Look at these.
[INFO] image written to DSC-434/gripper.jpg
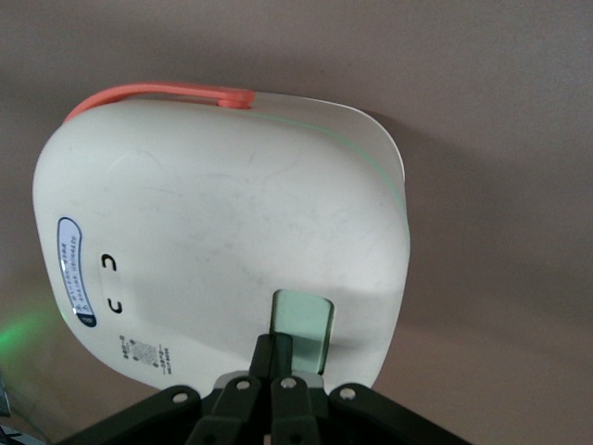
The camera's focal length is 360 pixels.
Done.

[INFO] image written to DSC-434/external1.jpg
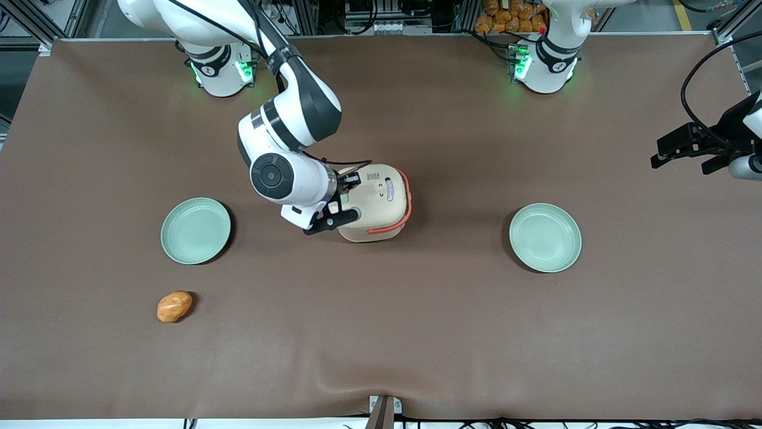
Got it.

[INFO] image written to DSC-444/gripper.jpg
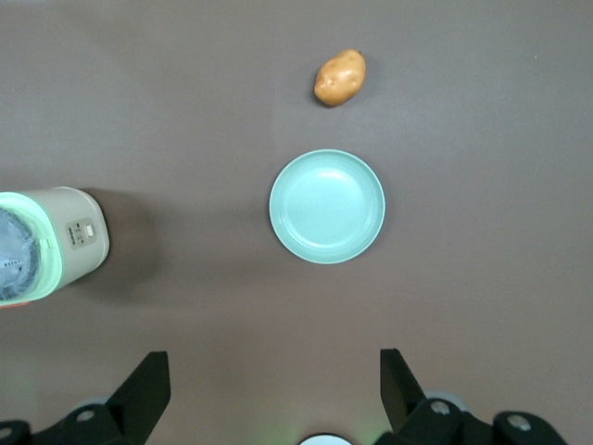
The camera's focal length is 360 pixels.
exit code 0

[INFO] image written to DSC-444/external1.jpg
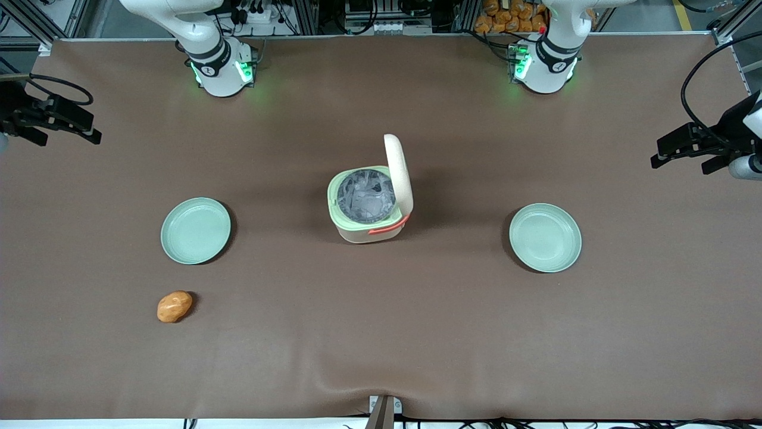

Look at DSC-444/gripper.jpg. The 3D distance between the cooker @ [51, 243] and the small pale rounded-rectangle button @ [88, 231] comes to 86 mm.
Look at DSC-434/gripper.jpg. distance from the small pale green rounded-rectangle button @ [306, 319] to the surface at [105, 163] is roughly 104 mm
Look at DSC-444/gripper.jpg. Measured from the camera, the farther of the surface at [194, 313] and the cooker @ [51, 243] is the surface at [194, 313].
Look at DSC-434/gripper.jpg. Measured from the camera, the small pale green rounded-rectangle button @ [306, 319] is 148 mm away.
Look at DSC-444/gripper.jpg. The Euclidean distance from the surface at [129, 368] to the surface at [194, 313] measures 186 mm.
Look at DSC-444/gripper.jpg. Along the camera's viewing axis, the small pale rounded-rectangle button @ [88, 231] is 591 mm out.
